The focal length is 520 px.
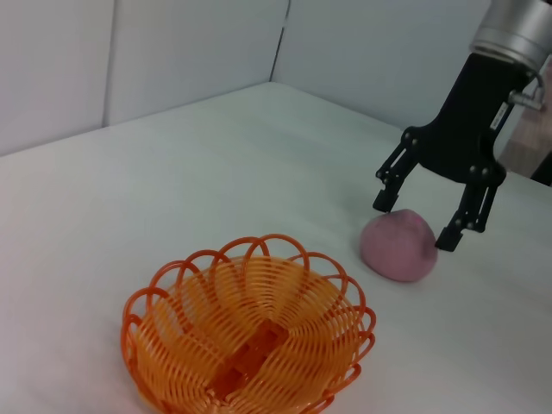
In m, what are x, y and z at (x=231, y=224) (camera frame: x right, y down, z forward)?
(-0.033, 0.013, 0.448)

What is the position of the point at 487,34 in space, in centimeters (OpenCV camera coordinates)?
(15.0, -12.1, 36.6)

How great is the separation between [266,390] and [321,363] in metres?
0.038

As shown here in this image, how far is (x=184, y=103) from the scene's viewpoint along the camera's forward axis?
663mm

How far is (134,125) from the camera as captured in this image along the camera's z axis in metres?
0.575

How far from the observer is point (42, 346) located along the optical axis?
0.959ft

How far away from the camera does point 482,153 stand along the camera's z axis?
1.247ft

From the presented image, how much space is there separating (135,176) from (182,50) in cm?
20.0

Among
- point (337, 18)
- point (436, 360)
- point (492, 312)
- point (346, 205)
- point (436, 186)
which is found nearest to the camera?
point (436, 360)

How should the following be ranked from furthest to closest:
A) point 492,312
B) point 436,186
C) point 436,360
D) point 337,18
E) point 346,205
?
point 337,18, point 436,186, point 346,205, point 492,312, point 436,360

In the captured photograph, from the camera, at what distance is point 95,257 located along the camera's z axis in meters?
0.368

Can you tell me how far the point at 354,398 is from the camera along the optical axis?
1.035ft

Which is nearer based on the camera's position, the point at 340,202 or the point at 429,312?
the point at 429,312

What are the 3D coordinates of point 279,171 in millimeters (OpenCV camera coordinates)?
(10, -42, 566)

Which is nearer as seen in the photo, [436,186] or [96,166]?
[96,166]

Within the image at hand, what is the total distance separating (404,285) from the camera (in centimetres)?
43.4

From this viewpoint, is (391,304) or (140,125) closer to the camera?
(391,304)

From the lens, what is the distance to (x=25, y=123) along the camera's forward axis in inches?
18.12

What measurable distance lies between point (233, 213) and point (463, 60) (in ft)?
1.546

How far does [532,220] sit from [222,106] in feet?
1.330

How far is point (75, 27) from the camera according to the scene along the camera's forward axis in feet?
1.494

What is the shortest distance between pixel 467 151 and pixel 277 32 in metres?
0.495

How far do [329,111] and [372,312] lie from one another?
516mm
